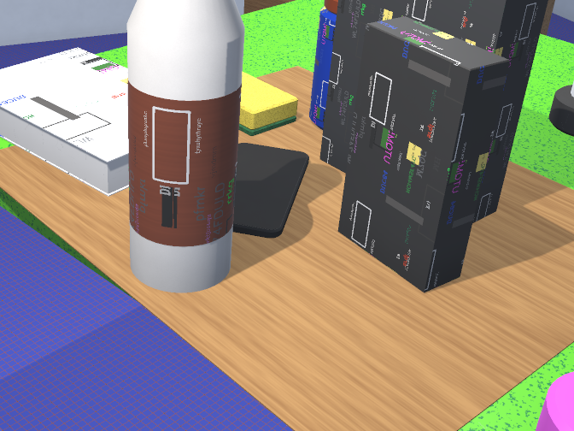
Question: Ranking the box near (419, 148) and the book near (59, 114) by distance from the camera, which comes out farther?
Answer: The book

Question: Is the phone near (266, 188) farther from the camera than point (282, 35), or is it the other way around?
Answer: Point (282, 35)

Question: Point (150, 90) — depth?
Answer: 53.6 centimeters

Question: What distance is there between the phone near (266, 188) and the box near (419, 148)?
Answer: 17.7 centimeters

